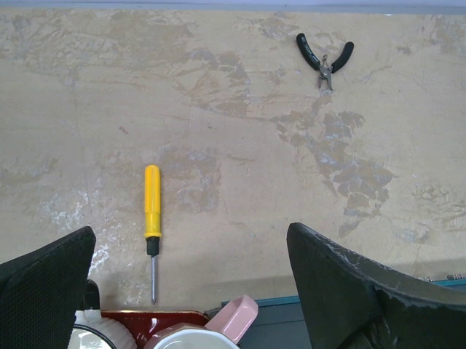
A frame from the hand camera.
If the gripper drifted off the pink cup handle located at (231, 323) and ended up over the yellow screwdriver located at (151, 171), which way did it drift, right or left?
Answer:
left
Reading the photo row by row from the top, which of the pink cup handle located at (231, 323) or the yellow screwdriver located at (151, 171) would you reach first?
Answer:
the yellow screwdriver
With the camera turning rightward, would whatever is at the centre of the current view leave the shot earlier or later than the yellow screwdriver located at (151, 171)?
Answer:
later
To crop the pink cup handle located at (231, 323) out of the photo while keeping the yellow screwdriver located at (151, 171), which edge should you trim from: top or bottom?
Answer:
bottom
If a depth cutoff kept only the closer of the pink cup handle located at (231, 323) and the yellow screwdriver located at (151, 171), would the pink cup handle located at (231, 323) be kept?
Answer:
yes
